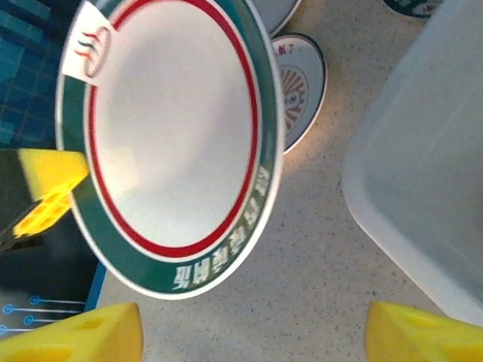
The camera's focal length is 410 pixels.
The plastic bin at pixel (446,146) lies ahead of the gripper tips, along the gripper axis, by 0.15 m.
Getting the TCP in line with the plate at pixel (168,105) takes 0.04 m to the left and 0.01 m up.
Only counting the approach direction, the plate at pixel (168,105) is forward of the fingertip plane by 0.14 m.
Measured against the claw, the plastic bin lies right.
